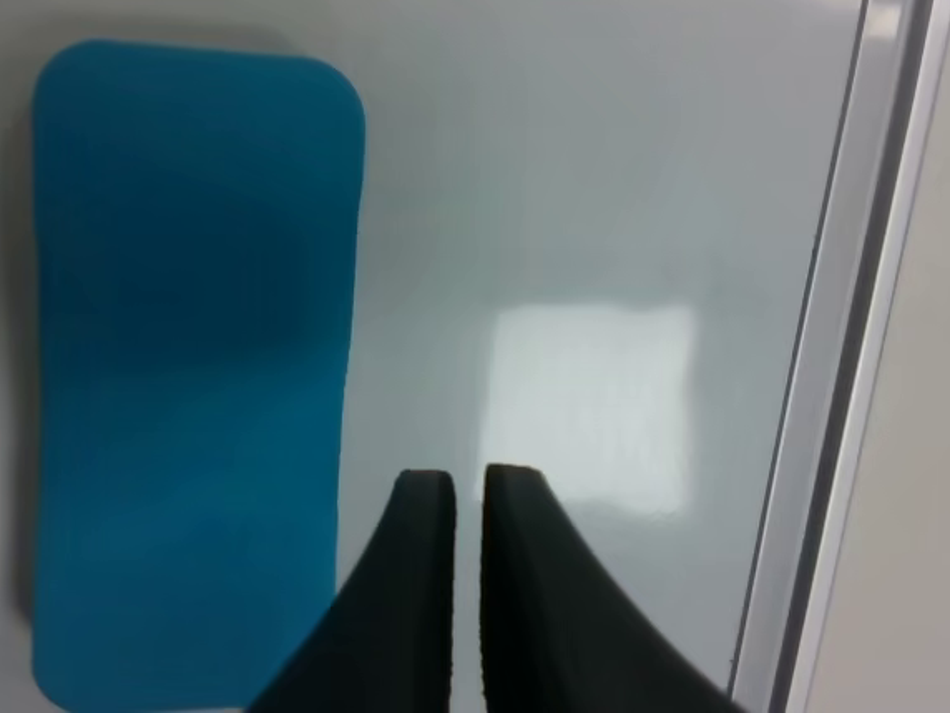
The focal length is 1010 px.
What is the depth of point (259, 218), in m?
0.17
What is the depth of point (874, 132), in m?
0.22
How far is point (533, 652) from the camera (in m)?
0.08
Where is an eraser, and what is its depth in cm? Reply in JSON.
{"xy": [188, 366], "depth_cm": 17.5}
